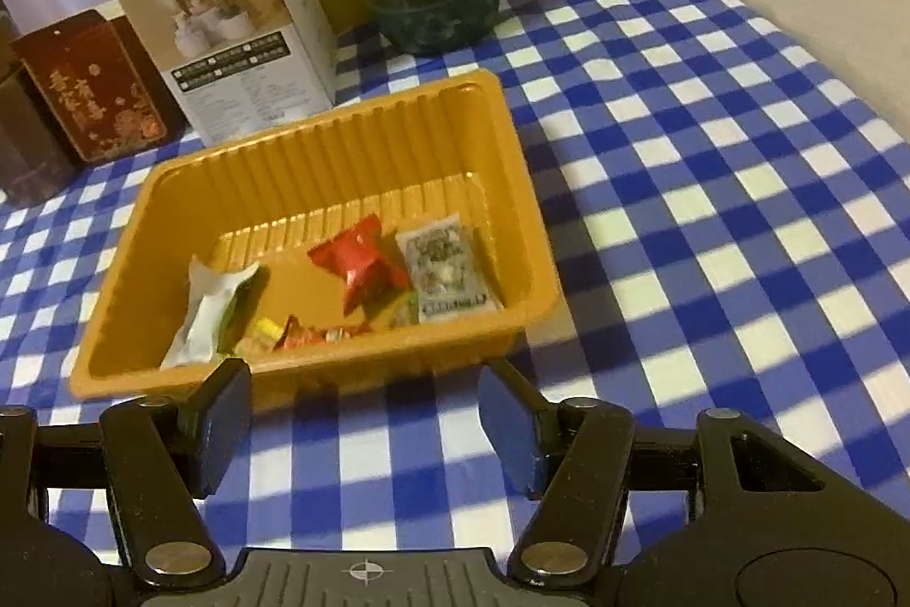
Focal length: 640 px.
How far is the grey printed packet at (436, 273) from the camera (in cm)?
37.1
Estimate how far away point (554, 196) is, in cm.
40.8
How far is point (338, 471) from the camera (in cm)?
31.6
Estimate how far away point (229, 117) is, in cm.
58.0
